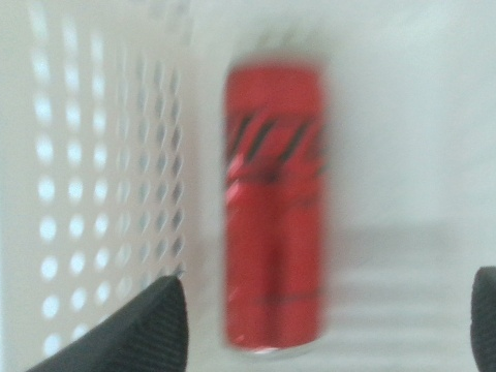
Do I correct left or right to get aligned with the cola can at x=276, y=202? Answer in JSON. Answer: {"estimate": "left"}
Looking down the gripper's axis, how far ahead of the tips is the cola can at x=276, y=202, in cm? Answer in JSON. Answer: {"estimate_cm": 10.0}
